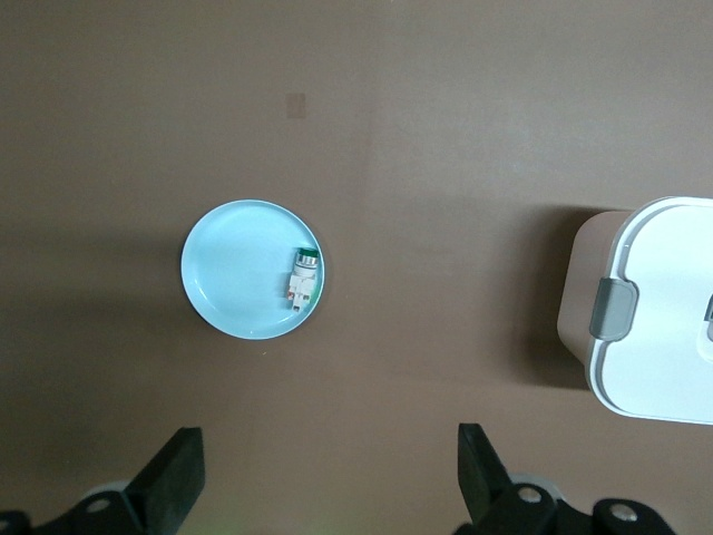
the light blue plate at pixel (241, 247) axial distance ahead of gripper (centimeters) = 40.9
Camera frame vertical offset sign from the gripper's centerline for the light blue plate at pixel (241, 247) = up
side shift to align with the light blue plate at pixel (241, 247) (centimeters; count right as positive) = -14.7
